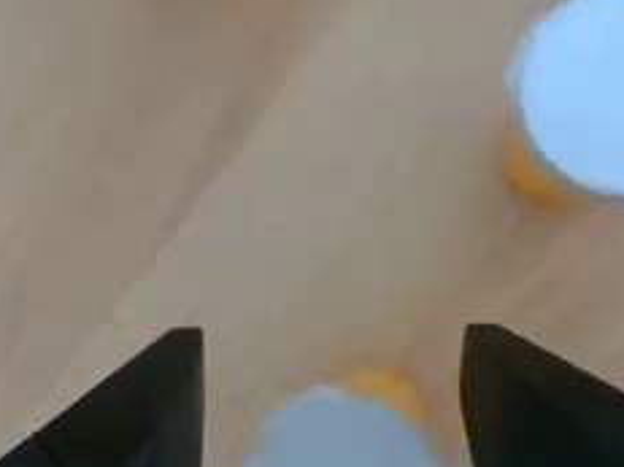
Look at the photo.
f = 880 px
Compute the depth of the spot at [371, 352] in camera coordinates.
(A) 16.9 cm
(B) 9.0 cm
A
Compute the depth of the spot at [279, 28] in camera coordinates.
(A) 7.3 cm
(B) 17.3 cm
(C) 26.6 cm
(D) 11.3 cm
B
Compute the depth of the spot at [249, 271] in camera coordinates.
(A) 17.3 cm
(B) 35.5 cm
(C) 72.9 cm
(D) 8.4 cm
A
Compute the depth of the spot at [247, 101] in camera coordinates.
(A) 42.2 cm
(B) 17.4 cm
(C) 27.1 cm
B
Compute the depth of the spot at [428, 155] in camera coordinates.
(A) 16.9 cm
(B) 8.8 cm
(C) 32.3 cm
A
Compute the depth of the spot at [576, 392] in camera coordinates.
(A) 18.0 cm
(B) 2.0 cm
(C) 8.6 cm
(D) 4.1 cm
C
